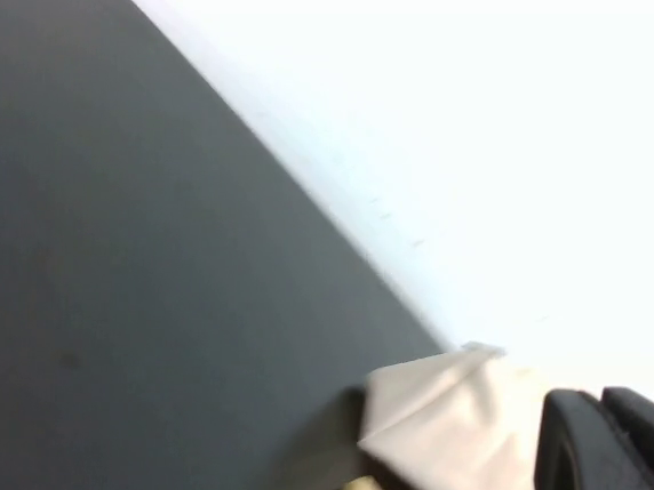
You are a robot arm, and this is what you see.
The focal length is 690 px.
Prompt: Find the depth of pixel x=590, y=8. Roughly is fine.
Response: 52 cm

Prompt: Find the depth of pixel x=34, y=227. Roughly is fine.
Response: 31 cm

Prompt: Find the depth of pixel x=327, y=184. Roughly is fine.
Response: 62 cm

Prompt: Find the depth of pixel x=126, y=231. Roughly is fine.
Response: 37 cm

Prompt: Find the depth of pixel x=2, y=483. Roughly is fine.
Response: 23 cm

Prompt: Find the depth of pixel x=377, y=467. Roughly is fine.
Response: 44 cm

